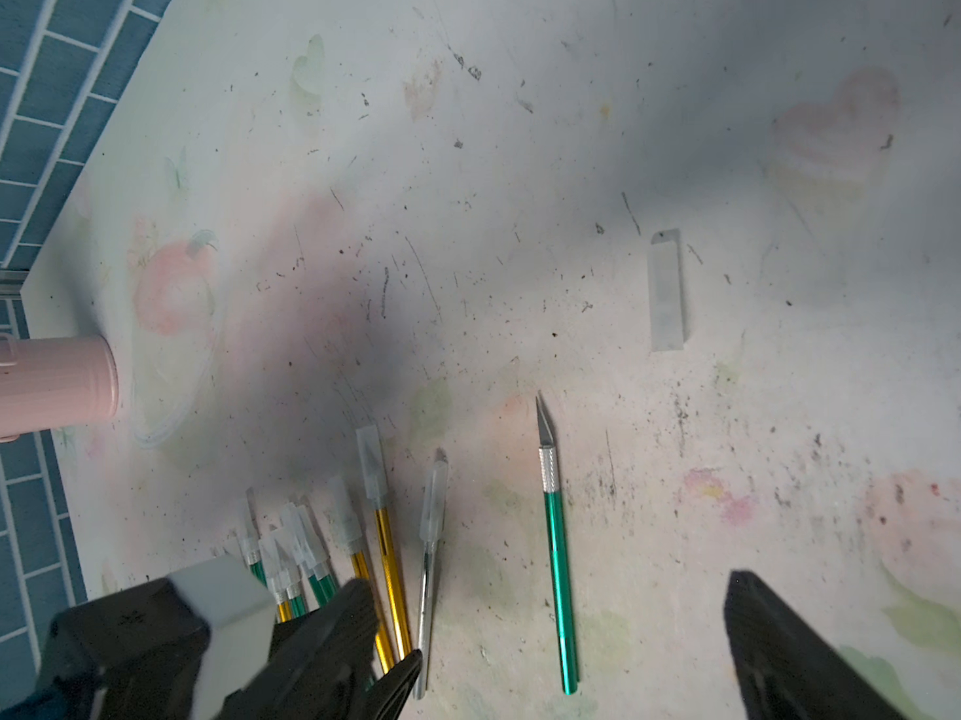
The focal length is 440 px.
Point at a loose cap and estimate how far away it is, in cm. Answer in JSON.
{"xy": [667, 295], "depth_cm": 18.0}
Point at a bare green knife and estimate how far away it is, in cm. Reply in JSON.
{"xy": [556, 547], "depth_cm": 21.6}
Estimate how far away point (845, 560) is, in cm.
16.2
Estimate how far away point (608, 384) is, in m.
0.202
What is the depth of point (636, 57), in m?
0.184
